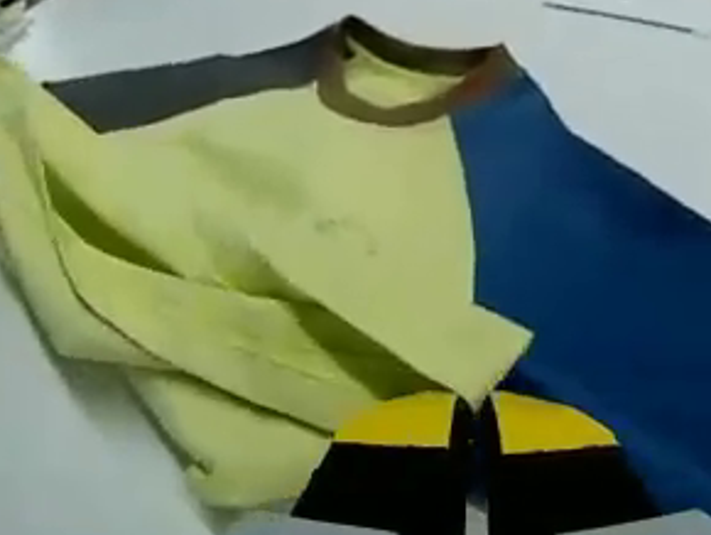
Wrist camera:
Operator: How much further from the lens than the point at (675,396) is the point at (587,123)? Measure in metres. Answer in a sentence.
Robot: The point at (587,123) sits deeper in the scene than the point at (675,396), by 0.105 meters.
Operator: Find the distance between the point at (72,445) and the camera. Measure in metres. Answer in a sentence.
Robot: From the look of it, the point at (72,445) is 0.193 meters from the camera.
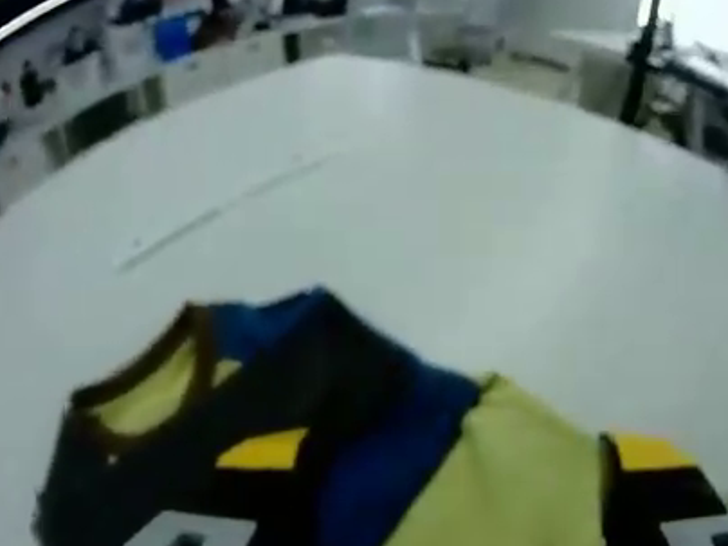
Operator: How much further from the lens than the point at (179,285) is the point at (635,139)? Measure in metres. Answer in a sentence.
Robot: The point at (635,139) sits deeper in the scene than the point at (179,285), by 0.155 meters.
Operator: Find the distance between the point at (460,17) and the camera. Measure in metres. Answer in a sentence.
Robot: From the look of it, the point at (460,17) is 2.846 meters from the camera.
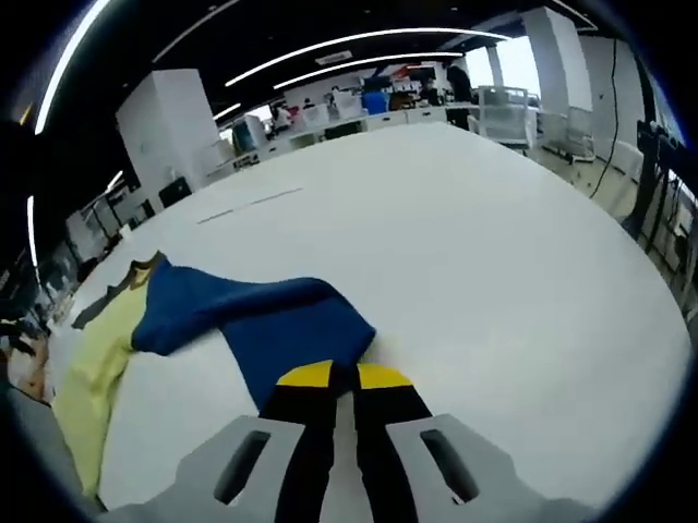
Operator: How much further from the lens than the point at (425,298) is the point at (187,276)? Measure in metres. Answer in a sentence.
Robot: The point at (187,276) sits deeper in the scene than the point at (425,298), by 0.108 meters.
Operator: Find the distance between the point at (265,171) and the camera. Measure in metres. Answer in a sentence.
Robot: From the look of it, the point at (265,171) is 0.694 meters from the camera.
